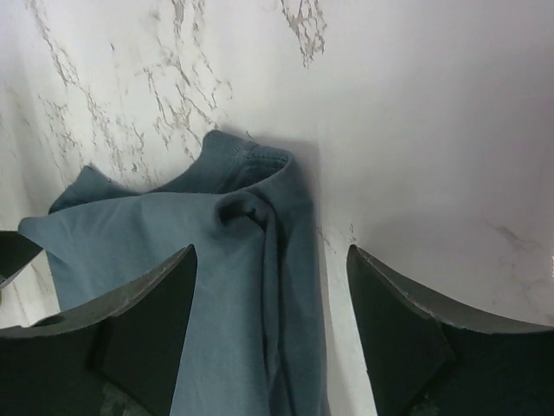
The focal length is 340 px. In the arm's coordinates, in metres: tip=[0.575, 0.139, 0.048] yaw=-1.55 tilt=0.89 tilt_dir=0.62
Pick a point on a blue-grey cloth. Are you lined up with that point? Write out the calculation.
Blue-grey cloth: pixel (253, 360)
Spot straight below the gripper: (294, 245)
Error right in the picture ≈ -0.013 m
Error up in the picture ≈ -0.057 m
Picture right, in the arm's axes = (cos(yaw), sin(yaw)) = (cos(-1.55), sin(-1.55)) = (0.021, -1.000)
Picture up, in the arm's axes = (-sin(yaw), cos(yaw)) = (1.000, 0.021)
Move = error right · picture right + error up · picture up = -0.013 · (0.021, -1.000) + (-0.057) · (1.000, 0.021) = (-0.057, 0.012) m
Target = tip + move = (0.575, 0.139) + (-0.057, 0.012) = (0.518, 0.151) m
Length of the move = √((-0.057)² + 0.012²) = 0.058 m
Lined up (within 0.02 m)? 0.058 ≥ 0.02, so no
